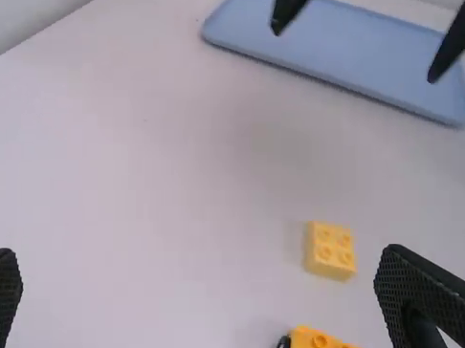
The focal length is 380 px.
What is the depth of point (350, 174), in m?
0.382
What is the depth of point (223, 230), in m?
0.313
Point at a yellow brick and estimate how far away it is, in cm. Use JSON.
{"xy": [328, 246], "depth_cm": 29.3}
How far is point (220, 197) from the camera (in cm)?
33.8
